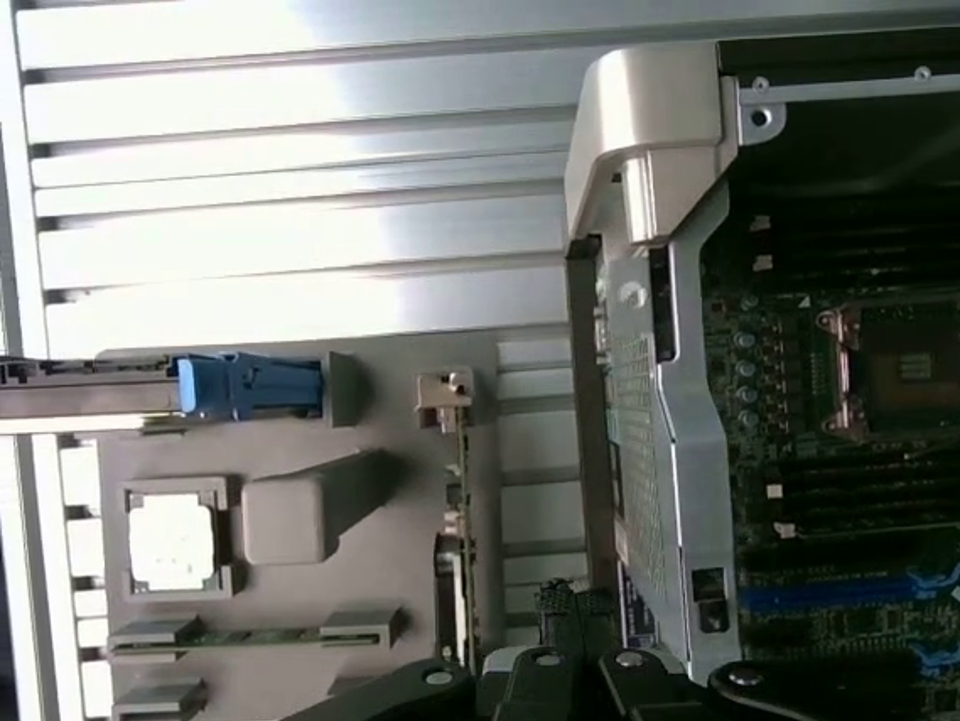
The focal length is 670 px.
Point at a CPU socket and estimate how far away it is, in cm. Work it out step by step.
Pixel: (913, 358)
Endpoints: (903, 299), (914, 433)
Size in the image = √((914 − 903)² + (433 − 299)²) = 134 px
Real size ≈ 7.2 cm
Depth = focal length × real size ÷ size in the image = 670 × 7.2 ÷ 134 = 36.0 cm
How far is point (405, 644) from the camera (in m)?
0.365
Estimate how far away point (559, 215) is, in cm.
36.4
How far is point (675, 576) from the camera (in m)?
0.208
